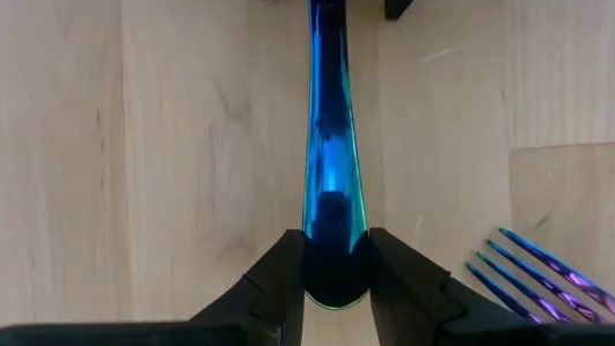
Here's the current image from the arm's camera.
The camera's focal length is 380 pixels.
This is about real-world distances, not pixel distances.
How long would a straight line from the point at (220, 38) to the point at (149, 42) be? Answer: Around 27 mm, point to point.
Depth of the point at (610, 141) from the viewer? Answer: Somewhere near 138 mm.
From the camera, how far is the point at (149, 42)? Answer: It's 143 mm away.
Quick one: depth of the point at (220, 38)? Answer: Depth: 142 mm.
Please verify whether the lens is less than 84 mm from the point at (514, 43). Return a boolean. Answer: False
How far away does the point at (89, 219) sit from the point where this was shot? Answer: Somewhere near 141 mm.
